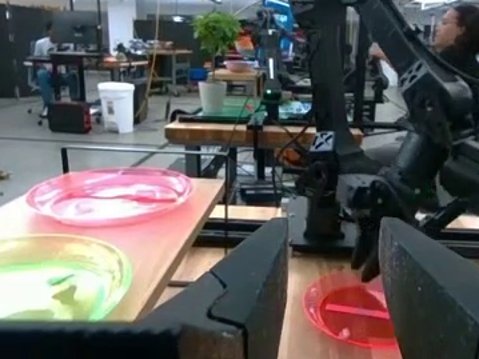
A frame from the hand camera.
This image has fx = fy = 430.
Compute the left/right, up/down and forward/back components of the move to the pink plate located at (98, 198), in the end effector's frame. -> left 8.6 in / down 5.1 in / forward 12.0 in
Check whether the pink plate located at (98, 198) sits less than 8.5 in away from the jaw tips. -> no
